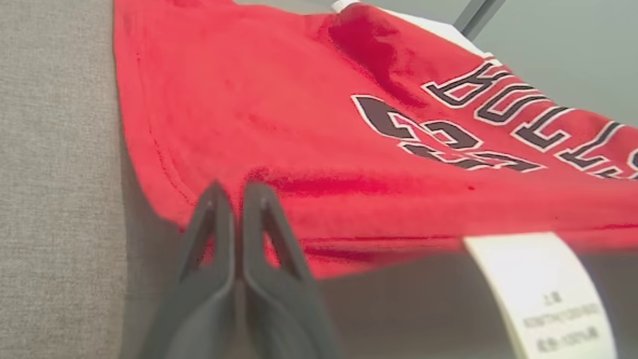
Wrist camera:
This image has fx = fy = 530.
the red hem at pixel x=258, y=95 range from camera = 11 inches.
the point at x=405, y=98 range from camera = 14 inches.
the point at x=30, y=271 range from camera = 7 inches.
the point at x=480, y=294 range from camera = 11 inches.
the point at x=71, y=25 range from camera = 11 inches.
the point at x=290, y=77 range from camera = 13 inches.
